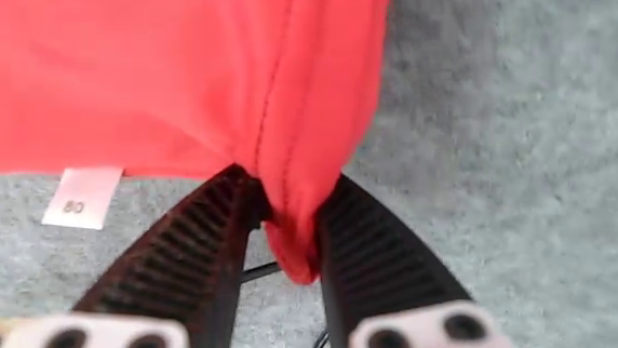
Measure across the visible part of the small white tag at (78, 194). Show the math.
Actual size ≈ 1.8 cm
Edges: (59, 187), (108, 206)
Apparent size = √((108 − 59)² + (206 − 187)²) = 53 px
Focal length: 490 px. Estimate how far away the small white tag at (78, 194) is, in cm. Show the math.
Distance = focal length × actual size ÷ apparent size = 490 × 1.8 ÷ 53 = 16.6 cm
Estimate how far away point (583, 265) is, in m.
0.192
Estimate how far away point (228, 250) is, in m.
0.098
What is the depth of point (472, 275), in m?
0.197
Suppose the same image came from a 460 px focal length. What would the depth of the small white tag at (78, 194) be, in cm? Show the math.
Distance = focal length × actual size ÷ apparent size = 460 × 1.8 ÷ 53 = 15.6 cm
